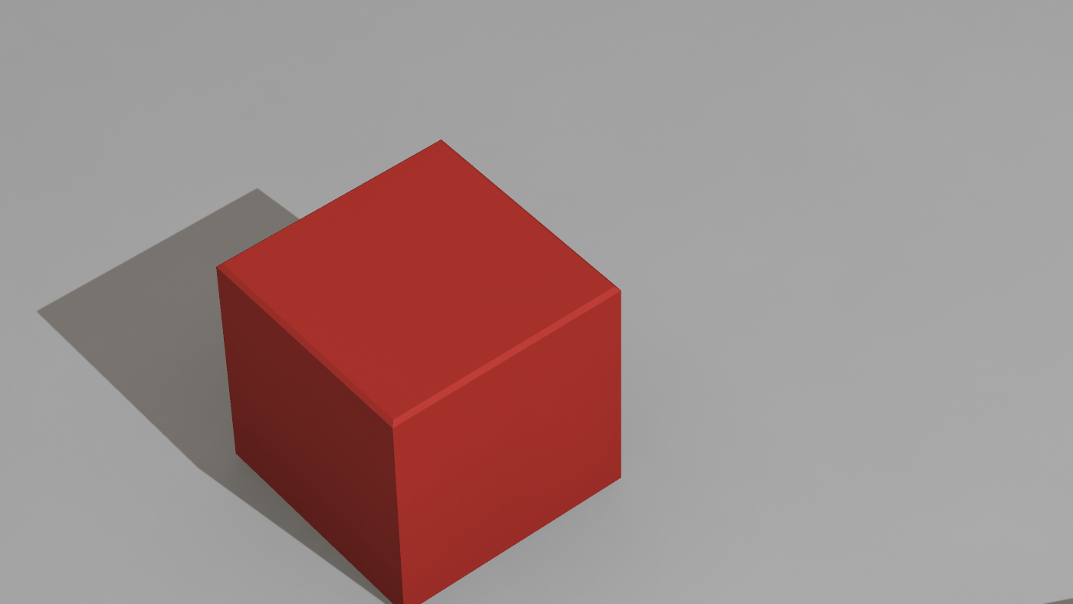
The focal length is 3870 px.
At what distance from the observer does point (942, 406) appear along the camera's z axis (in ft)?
2.417

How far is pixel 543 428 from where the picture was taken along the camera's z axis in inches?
27.44

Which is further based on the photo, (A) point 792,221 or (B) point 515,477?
(A) point 792,221

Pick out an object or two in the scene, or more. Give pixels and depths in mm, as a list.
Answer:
- cube (423, 372): 674 mm

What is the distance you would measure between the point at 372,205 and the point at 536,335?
4.4cm

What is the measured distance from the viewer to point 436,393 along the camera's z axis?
67.0 centimetres

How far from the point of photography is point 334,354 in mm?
677

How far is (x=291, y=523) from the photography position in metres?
0.719

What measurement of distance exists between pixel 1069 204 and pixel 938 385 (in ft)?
0.190

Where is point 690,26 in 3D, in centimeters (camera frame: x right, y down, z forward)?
(3.3, -5.8, 81.4)

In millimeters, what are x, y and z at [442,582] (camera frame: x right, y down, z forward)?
(-17, 51, 704)

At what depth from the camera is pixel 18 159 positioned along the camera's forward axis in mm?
789

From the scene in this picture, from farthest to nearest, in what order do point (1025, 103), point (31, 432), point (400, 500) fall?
point (1025, 103), point (31, 432), point (400, 500)

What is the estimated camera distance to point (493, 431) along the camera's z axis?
687 mm

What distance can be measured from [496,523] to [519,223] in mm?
55

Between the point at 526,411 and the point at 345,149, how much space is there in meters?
0.117

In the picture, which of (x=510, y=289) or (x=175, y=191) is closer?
(x=510, y=289)

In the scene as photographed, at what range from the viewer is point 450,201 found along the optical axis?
0.704 metres
